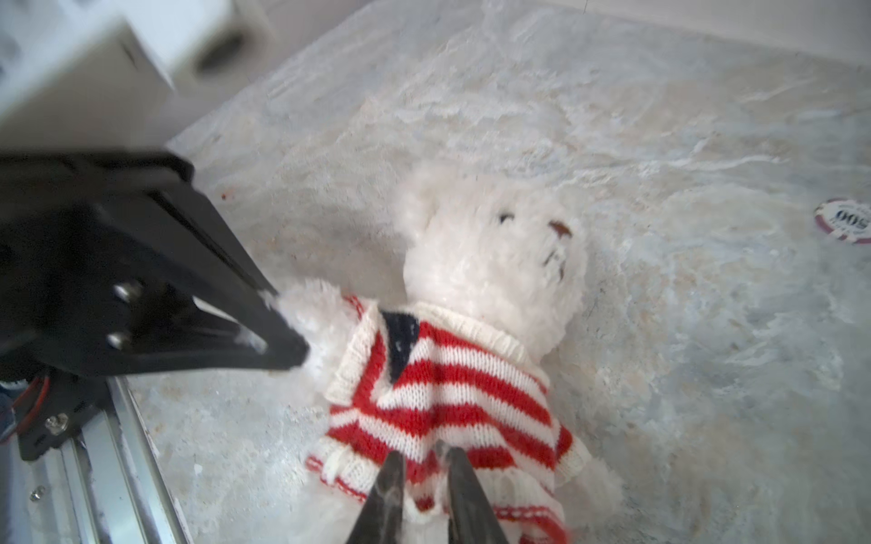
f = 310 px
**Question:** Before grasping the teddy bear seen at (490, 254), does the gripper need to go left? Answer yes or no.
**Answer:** No

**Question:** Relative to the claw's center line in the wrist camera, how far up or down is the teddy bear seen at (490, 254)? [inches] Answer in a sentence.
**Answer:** The vertical component of the teddy bear seen at (490, 254)'s offset from the gripper axis, in the wrist image, is 1.3 in up.

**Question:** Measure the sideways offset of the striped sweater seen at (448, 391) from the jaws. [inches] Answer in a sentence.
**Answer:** With respect to the gripper tips, the lateral displacement of the striped sweater seen at (448, 391) is 0.5 in to the right.

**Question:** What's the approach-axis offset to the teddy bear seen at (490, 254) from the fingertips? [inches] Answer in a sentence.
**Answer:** The gripper's remaining advance to be level with the teddy bear seen at (490, 254) is 3.5 in.

